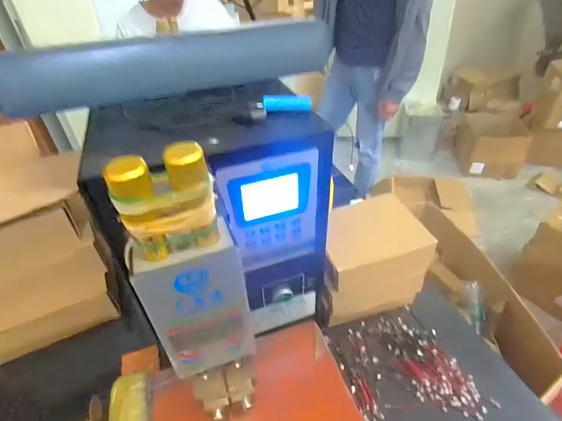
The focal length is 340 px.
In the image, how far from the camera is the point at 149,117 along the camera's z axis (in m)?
0.345

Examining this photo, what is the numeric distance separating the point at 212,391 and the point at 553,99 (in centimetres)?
217.0

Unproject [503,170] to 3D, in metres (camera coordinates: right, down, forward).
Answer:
(1.250, -0.227, 1.899)

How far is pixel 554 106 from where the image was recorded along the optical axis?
1.727 metres

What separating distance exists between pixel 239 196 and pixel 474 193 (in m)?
2.074

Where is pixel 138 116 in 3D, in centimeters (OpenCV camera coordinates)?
(-14.5, -9.6, 34.4)

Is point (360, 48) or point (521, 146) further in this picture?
point (521, 146)

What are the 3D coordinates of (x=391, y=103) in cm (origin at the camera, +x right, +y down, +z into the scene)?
(42.7, -41.5, 131.1)

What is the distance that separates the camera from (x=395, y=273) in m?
0.512

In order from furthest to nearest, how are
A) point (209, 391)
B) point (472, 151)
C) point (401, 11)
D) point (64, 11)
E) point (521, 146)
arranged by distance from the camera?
point (472, 151) → point (521, 146) → point (64, 11) → point (401, 11) → point (209, 391)

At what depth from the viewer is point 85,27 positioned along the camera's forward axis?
1704 millimetres

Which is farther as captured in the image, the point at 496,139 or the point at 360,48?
the point at 496,139

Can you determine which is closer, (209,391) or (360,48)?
(209,391)

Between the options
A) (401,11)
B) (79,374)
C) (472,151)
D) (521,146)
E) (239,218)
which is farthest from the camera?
(472,151)

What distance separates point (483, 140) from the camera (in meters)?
1.927

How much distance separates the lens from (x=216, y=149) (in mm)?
308

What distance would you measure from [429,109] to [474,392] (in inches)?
67.88

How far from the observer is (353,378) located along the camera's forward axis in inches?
19.67

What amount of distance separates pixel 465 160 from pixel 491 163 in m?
0.131

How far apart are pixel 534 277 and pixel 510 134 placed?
2.992 feet

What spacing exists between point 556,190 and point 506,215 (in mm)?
269

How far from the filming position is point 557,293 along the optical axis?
124.9 cm

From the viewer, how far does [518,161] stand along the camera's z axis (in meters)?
1.848
